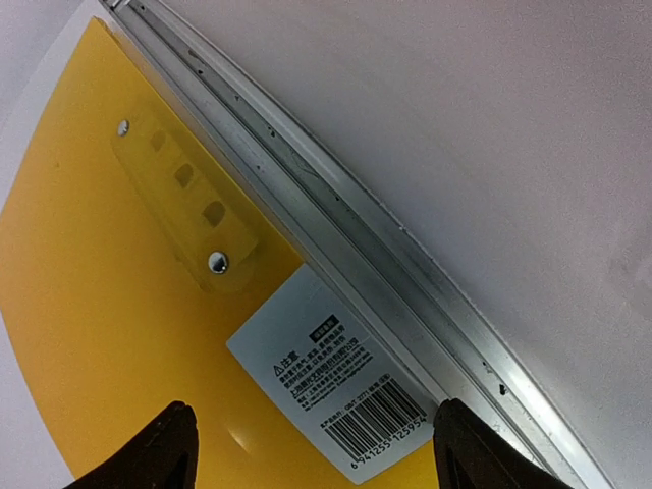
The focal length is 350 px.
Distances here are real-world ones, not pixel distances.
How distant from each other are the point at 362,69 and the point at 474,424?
130 millimetres

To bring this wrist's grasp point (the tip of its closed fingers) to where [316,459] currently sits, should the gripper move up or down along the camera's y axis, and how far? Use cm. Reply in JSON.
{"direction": "down", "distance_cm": 2.9}

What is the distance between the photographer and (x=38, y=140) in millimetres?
199

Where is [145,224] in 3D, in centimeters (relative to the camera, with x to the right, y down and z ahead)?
(-7.9, -0.9, 14.7)

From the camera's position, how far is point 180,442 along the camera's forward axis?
0.081 m

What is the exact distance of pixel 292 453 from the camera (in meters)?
0.118

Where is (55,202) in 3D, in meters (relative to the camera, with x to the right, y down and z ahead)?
(-0.168, -0.027, 0.180)

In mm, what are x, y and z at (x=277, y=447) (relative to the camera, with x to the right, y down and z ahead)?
(-16, 78, 120)

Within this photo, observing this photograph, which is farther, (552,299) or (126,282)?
(126,282)

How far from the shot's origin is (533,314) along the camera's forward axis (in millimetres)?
106

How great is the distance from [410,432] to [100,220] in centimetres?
17.3

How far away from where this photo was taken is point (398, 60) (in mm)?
125

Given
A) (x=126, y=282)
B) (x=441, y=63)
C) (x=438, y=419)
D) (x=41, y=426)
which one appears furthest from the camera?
(x=41, y=426)

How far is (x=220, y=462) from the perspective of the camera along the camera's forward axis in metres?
0.127

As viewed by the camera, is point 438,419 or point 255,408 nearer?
point 438,419

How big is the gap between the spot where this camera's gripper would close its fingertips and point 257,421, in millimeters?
44

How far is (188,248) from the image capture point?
138 millimetres

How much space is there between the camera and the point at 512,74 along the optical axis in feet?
0.365

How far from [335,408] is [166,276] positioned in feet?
0.290

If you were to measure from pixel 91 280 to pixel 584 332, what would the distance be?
8.92 inches

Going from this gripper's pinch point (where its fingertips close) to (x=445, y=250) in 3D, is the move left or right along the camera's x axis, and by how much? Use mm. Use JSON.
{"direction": "right", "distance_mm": 42}

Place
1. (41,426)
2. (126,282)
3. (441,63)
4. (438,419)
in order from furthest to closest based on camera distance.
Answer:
(41,426) → (126,282) → (441,63) → (438,419)

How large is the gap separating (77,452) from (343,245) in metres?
0.221

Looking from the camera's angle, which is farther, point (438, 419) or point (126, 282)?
point (126, 282)

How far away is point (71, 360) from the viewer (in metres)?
0.166

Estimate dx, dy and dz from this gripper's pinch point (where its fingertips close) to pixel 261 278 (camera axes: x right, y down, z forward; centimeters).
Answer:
(-2.3, -3.9, 3.2)

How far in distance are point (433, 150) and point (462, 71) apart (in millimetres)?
36
